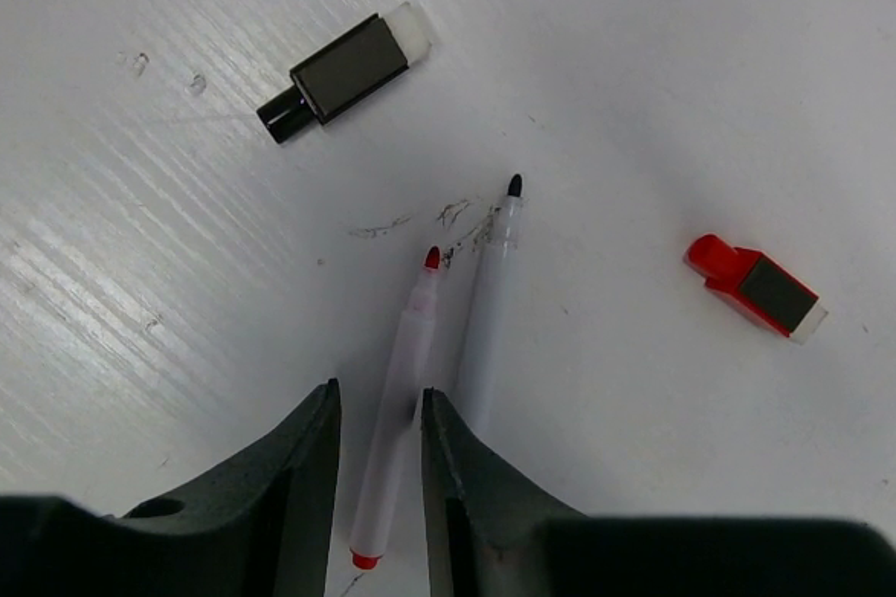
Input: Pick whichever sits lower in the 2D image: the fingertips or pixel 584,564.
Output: Pixel 584,564.
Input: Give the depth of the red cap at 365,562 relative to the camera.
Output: ~16.1 cm.
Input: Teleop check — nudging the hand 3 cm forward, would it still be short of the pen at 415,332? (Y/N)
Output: N.
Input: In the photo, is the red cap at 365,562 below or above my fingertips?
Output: Below.
